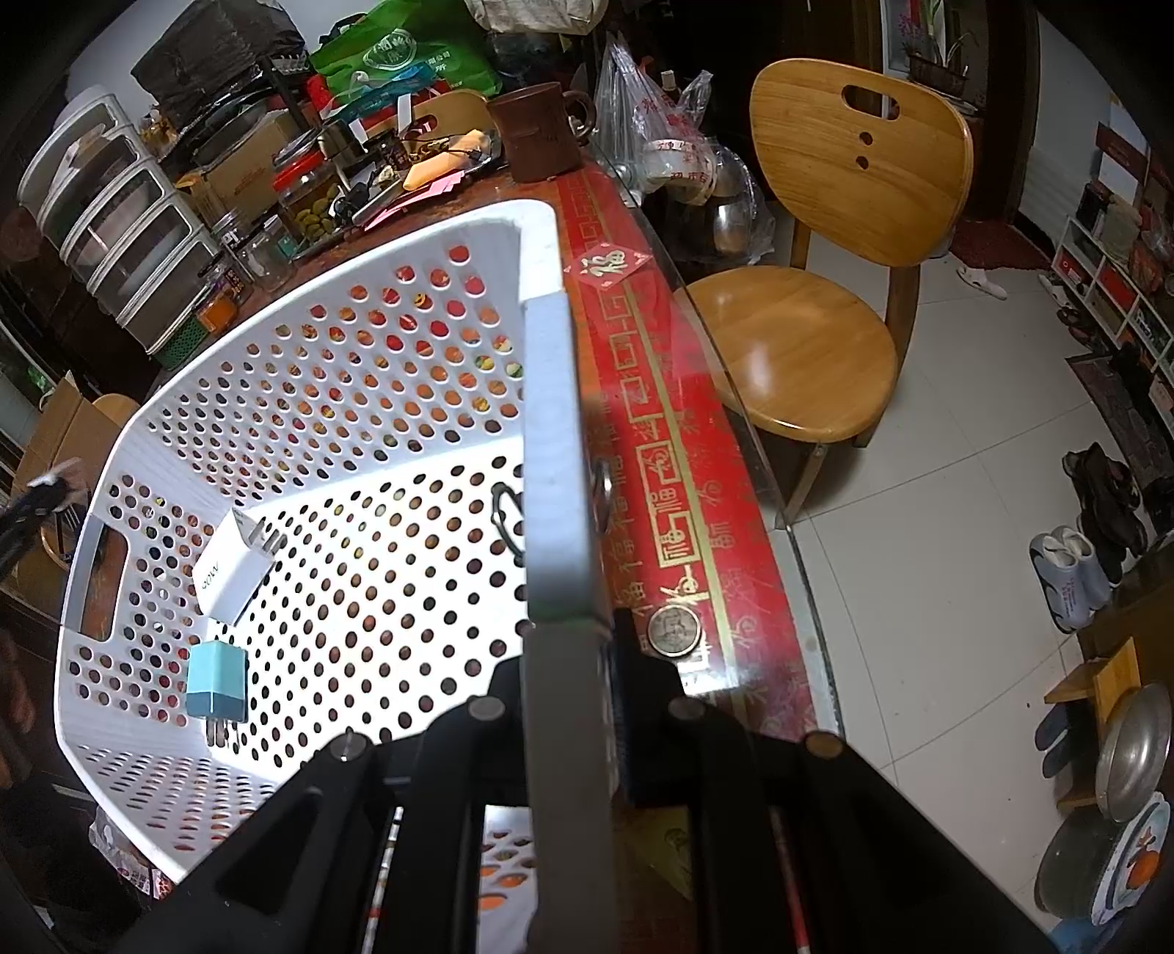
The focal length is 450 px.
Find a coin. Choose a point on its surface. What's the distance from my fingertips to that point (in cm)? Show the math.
Where the fingertips would meet: pixel (583, 627), depth ≈ 12.9 cm
Coin: pixel (673, 630), depth ≈ 17.7 cm
Forward = object depth - fingertip depth = 17.7 - 12.9 = 4.8 cm
Right of the fingertips ≈ 3.7 cm
Down from the fingertips ≈ 1.5 cm
Distance = √(forward² + right² + down²) = √(4.8² + 3.7² + 1.5²) = 6.2 cm
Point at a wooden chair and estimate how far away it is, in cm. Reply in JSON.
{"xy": [814, 309], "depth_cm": 70.6}
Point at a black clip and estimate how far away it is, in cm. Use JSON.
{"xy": [506, 514], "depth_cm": 21.0}
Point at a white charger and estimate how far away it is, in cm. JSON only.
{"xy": [235, 569], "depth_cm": 21.4}
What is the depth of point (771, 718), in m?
0.151
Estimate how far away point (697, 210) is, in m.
0.710
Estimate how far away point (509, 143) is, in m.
0.390
